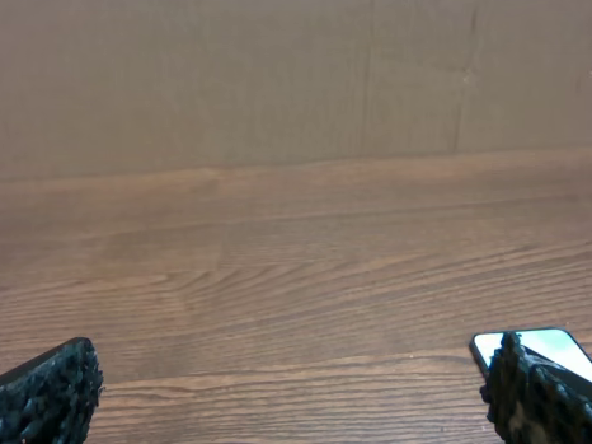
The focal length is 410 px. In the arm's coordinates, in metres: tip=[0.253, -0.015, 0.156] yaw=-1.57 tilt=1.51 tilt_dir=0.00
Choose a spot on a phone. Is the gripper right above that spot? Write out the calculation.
Phone: at (555, 349)
Spot straight below the gripper: below the picture
Error right in the picture ≈ 0.180 m
Error up in the picture ≈ 0.142 m
Picture right, in the arm's axes = (cos(yaw), sin(yaw)) = (cos(-1.57), sin(-1.57)) = (0.001, -1.000)
Picture up, in the arm's axes = (-sin(yaw), cos(yaw)) = (1.000, 0.001)
Move = error right × picture right + error up × picture up = 0.180 × (0.001, -1.000) + 0.142 × (1.000, 0.001) = (0.142, -0.180) m
New position = tip + move = (0.253, -0.015) + (0.142, -0.180) = (0.395, -0.195) m
Length of the move = √(0.142² + (-0.180)²) = 0.229 m
Lined up (within 0.02 m)? 0.229 ≥ 0.02, so no
